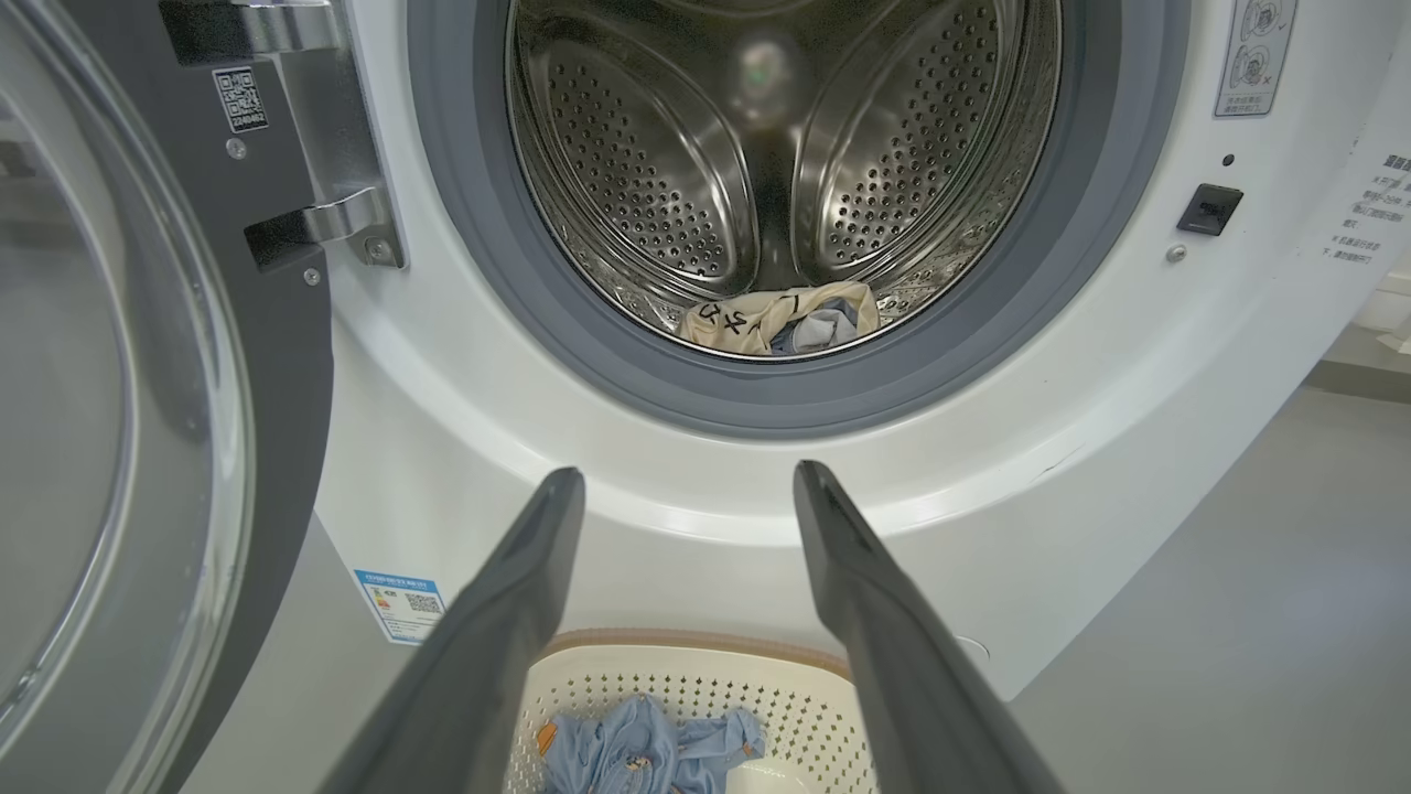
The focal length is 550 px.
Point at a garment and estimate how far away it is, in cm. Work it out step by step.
Location: (624, 753)
Edge pixels: (541, 744), (763, 744)
Apparent span = 763 - 541 = 222 px
Real span ≈ 15.8 cm
Distance from the camera = focal length * real span / apparent span = 550 * 15.8 / 222 = 39.1 cm
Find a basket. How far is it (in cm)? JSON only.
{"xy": [708, 682], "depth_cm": 39.0}
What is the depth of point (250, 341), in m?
0.187
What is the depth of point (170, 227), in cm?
15.1
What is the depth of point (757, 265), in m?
0.561
